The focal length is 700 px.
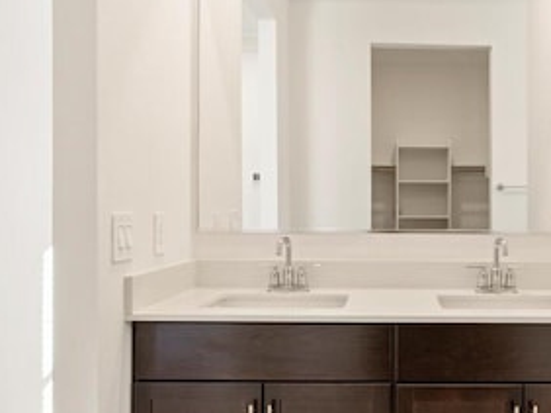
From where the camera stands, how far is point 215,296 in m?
2.50

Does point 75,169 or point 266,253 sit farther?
point 266,253

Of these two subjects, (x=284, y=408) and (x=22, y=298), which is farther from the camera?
(x=22, y=298)

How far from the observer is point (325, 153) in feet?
8.87

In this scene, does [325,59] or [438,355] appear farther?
[325,59]

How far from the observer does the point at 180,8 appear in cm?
260

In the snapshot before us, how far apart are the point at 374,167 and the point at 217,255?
679 millimetres

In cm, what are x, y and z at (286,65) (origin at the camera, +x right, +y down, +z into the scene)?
(5, -54, 274)

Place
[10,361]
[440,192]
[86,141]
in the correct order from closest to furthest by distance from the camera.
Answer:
[86,141]
[440,192]
[10,361]

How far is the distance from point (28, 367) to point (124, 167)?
6.76 ft

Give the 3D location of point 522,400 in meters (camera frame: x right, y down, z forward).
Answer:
(0.72, 0.57, 1.95)

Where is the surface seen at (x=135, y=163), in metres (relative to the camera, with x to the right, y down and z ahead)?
(-0.40, -0.13, 2.17)

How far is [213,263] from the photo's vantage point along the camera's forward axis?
8.88 feet

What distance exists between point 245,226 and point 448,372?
102 cm

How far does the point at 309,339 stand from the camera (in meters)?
2.06

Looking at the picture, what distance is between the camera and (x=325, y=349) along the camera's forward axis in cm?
206

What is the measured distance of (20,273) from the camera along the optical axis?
12.2 ft

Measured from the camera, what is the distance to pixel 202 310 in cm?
216

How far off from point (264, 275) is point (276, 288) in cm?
9

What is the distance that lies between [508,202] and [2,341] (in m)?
2.44

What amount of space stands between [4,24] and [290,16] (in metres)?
1.58

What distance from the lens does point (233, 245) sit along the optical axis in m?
2.71

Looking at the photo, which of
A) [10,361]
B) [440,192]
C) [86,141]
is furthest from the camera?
[10,361]
